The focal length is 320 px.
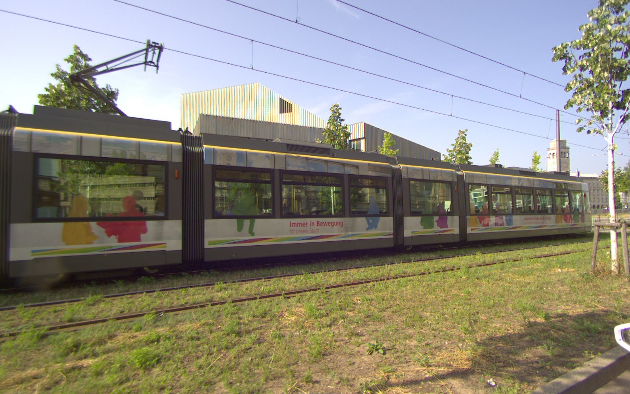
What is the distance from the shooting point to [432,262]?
896 centimetres

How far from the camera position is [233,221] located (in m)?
8.11

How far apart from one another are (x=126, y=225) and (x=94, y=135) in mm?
1877

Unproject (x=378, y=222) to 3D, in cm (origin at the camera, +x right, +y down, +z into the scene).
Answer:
(197, 73, 1048)

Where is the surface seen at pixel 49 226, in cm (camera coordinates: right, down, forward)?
(-513, 49, 618)

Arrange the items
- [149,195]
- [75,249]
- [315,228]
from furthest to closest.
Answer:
[315,228] → [149,195] → [75,249]

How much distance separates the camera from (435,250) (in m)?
11.5

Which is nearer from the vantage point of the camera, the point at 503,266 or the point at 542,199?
the point at 503,266

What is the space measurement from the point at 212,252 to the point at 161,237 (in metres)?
1.16

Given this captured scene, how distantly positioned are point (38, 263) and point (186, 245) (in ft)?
8.60

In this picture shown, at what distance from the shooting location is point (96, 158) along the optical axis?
6633 millimetres

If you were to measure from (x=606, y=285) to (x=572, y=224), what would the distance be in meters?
14.6

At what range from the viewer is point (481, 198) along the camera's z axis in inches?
528

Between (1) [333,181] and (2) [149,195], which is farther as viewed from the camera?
(1) [333,181]

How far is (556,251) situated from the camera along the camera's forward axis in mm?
10934

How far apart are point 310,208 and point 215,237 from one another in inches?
108

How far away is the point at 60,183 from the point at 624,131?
34.2 m

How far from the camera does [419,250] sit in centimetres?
1121

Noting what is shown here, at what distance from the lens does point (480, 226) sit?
43.7 feet

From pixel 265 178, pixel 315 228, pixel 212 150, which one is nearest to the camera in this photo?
pixel 212 150

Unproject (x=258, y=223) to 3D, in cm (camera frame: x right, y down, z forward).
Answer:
(-154, 59, 836)

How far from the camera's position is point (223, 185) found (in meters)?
7.97

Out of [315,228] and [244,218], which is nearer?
[244,218]
